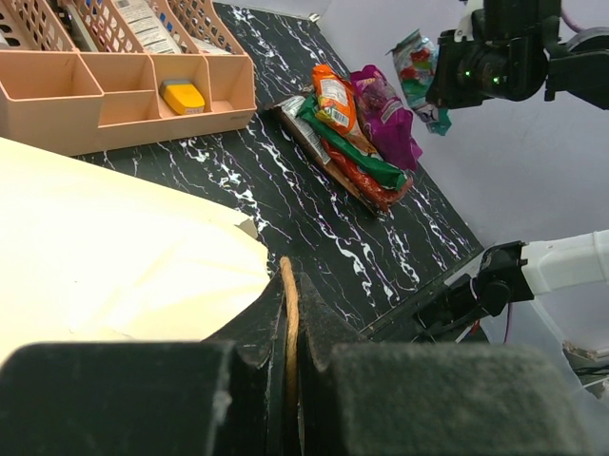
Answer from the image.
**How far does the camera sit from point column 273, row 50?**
Maybe 77.7 cm.

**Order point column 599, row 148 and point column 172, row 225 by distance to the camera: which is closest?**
The closer one is point column 172, row 225.

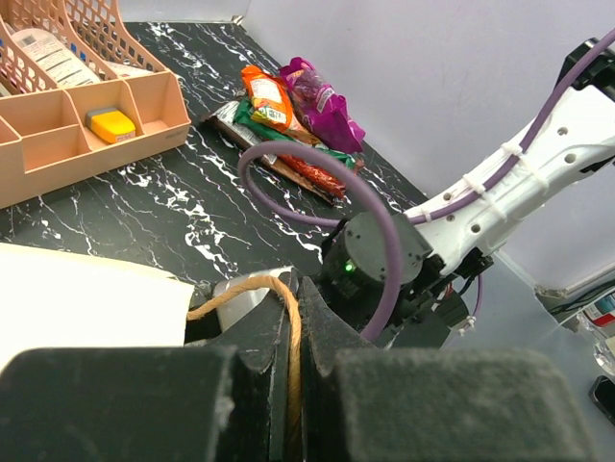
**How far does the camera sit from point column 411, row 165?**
Maybe 87.1 cm.

